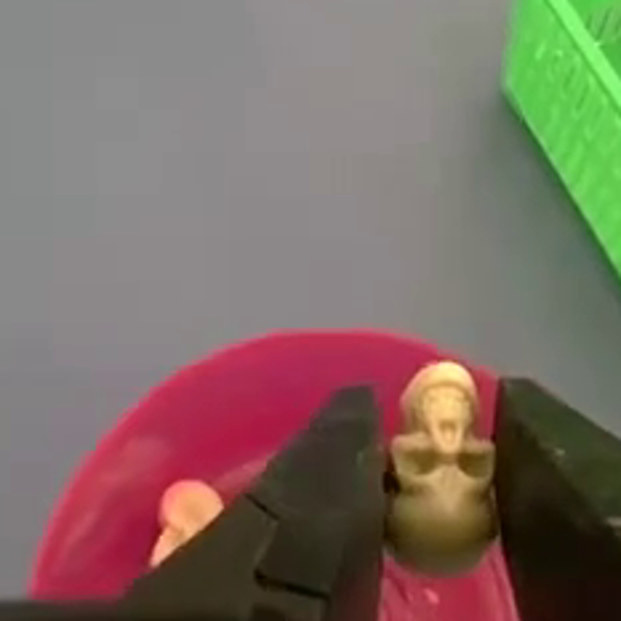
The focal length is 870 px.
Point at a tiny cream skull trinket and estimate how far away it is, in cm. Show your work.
Pixel: (443, 526)
Endpoints: (442, 363), (442, 574)
Size in pixels = 574 - 363 = 211 px
Physical size ~ 2.4 cm
Distance from the camera = focal length * physical size / size in pixels = 870 * 2.4 / 211 = 9.9 cm
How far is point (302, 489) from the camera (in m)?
0.076
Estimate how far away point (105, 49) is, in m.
0.269
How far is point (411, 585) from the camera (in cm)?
20.6
